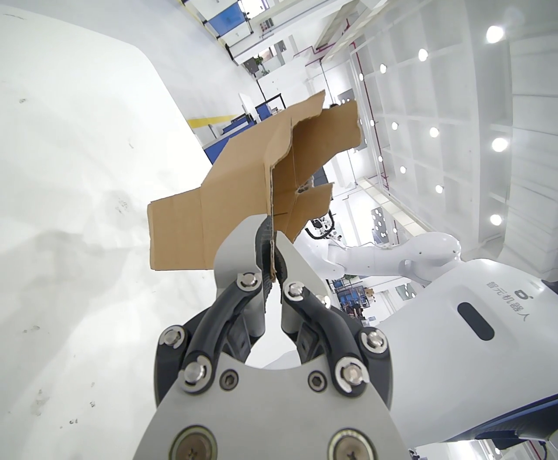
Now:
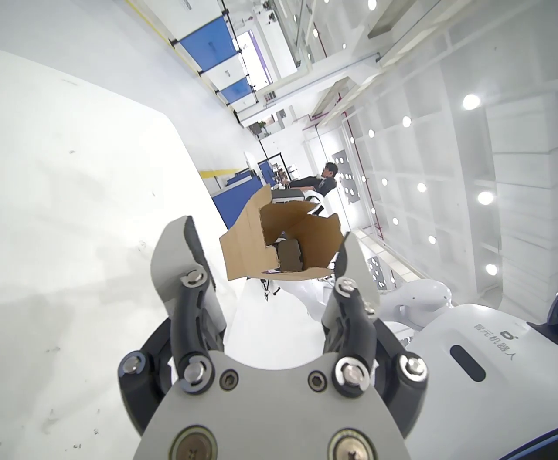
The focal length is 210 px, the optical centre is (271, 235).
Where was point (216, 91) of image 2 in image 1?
[204, 22]
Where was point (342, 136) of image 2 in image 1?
[350, 72]
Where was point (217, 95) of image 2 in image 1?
[205, 26]
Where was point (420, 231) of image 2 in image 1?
[428, 180]
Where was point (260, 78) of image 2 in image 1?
[253, 2]
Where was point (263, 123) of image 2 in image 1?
[260, 59]
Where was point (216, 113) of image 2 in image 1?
[205, 49]
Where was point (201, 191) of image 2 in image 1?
[189, 141]
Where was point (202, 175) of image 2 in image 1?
[192, 124]
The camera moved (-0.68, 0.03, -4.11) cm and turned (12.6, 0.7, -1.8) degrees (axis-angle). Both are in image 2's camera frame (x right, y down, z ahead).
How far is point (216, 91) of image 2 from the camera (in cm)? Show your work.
Same point in image 1: (204, 22)
Lens distortion: too large to triangulate
Depth ≈ 534.2 cm
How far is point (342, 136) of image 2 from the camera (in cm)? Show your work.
Same point in image 1: (350, 72)
Lens distortion: too large to triangulate
Depth ≈ 695.0 cm
